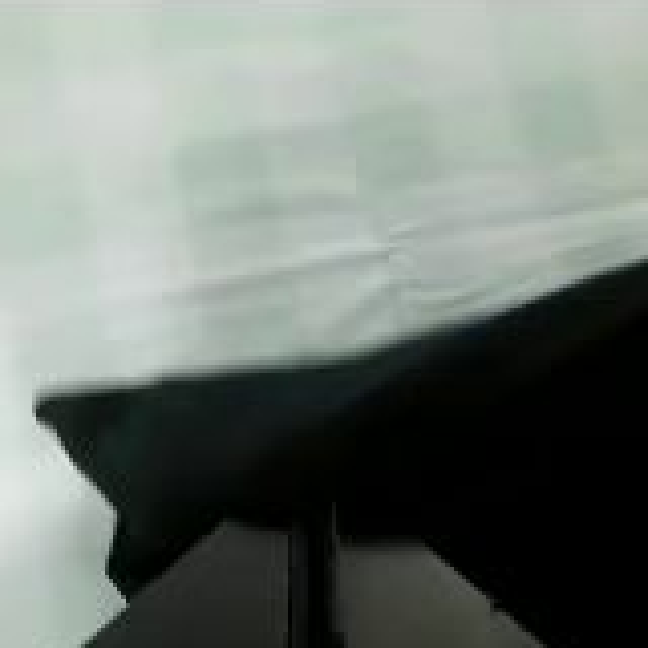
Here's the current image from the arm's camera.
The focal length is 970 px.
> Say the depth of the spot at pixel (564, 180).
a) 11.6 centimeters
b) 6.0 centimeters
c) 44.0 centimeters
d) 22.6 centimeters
c
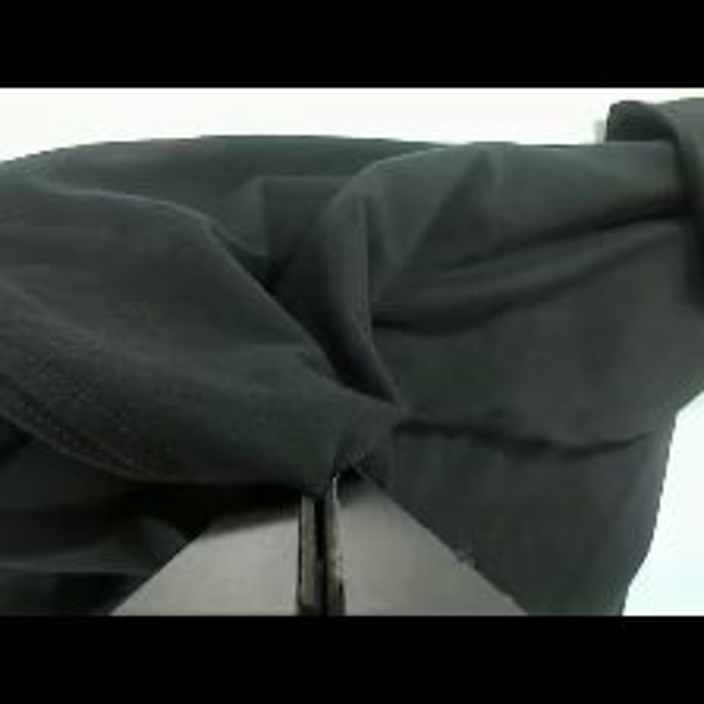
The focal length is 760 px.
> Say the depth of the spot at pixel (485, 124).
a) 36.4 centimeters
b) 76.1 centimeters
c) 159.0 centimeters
a
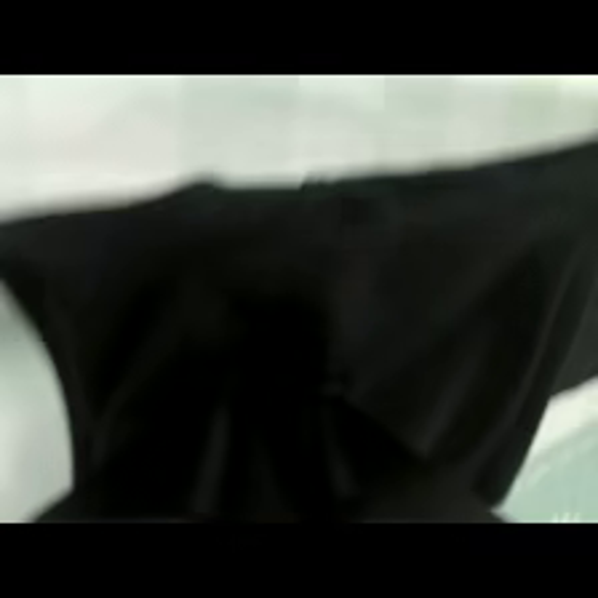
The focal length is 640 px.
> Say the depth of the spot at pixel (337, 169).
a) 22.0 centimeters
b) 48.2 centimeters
a
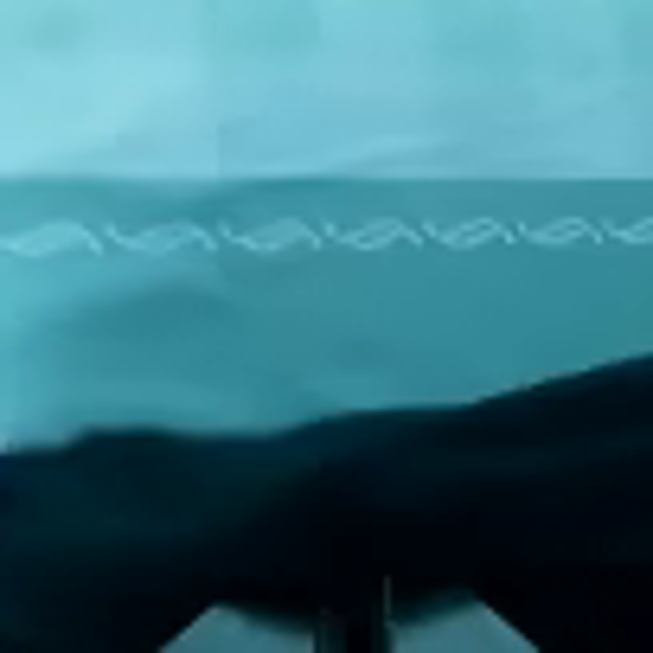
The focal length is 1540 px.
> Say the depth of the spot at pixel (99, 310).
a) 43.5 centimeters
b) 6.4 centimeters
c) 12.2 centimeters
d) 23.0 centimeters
a
